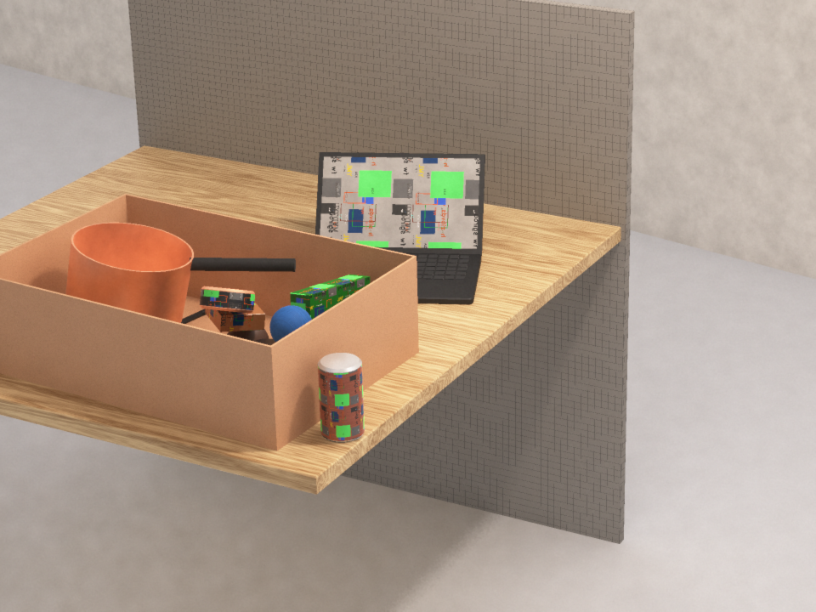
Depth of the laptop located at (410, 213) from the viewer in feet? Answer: 12.3
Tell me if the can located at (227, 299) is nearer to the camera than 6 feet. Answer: no
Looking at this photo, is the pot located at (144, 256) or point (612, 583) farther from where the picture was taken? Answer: point (612, 583)
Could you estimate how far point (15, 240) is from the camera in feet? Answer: 12.7
